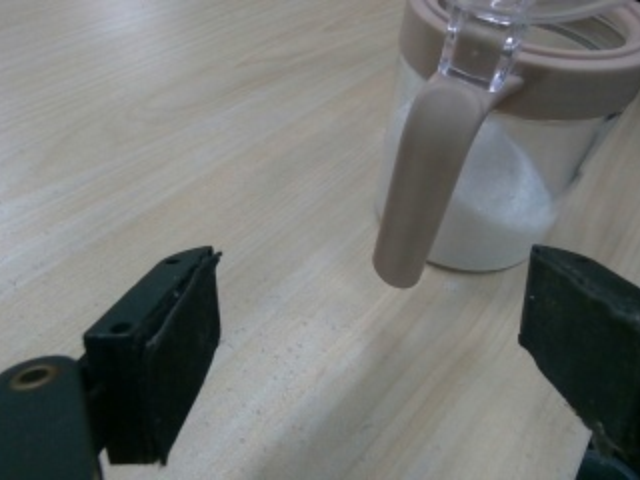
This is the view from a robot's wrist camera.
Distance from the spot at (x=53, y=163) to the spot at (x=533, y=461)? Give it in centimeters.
23.9 cm
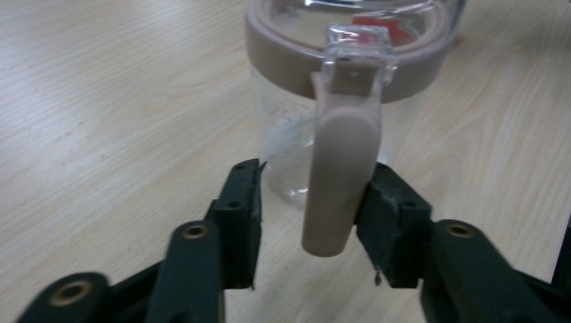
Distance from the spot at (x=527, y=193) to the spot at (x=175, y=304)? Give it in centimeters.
20.1 cm
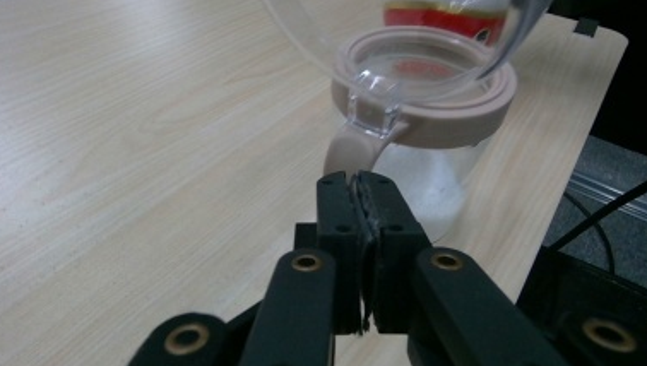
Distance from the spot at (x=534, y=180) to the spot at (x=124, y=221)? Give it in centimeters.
26.0 cm
